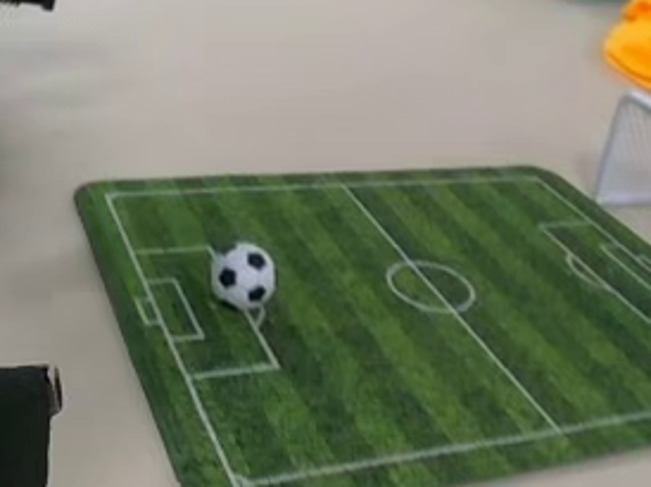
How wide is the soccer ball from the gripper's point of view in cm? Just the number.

2.2

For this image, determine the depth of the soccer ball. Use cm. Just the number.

32.6

